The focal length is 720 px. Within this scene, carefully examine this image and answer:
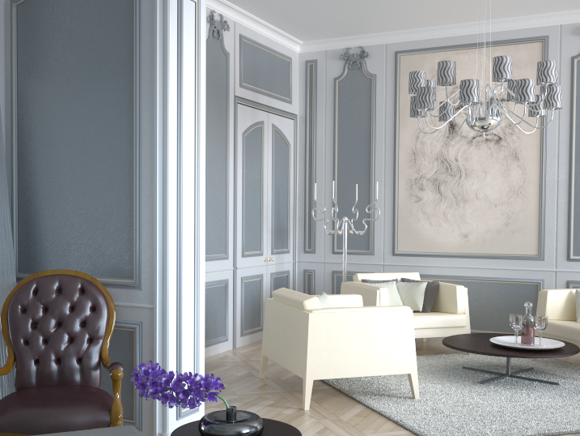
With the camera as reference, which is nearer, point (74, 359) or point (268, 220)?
point (74, 359)

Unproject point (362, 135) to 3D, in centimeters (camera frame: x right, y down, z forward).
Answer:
(67, -76, 669)

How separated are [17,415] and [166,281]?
2.83 feet

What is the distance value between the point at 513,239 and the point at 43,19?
13.8 feet

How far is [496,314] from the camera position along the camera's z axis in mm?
6174

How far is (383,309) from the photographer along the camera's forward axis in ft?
13.8

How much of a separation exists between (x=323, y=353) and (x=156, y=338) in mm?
1154

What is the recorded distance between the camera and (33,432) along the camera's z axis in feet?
8.93

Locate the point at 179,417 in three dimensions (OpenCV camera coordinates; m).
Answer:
(-0.52, 0.94, 3.33)

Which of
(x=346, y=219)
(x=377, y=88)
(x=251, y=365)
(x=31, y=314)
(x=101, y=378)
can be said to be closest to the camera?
(x=31, y=314)

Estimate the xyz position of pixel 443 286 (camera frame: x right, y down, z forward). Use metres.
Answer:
(1.24, 0.55, 5.82)

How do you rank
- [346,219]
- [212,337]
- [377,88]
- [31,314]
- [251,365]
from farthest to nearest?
[377,88] > [346,219] > [212,337] > [251,365] > [31,314]

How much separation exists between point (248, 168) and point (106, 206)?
2766mm

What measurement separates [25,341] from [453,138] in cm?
431

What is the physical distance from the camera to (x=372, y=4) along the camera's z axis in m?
5.69

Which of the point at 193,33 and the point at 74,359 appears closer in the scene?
the point at 74,359

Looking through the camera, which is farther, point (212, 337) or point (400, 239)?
point (400, 239)

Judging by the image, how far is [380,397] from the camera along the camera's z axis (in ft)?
14.0

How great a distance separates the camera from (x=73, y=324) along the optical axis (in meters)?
3.17

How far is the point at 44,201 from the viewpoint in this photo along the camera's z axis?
3561 millimetres

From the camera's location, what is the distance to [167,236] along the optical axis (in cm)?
326

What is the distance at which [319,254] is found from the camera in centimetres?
687

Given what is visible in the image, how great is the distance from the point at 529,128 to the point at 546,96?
1.43 m
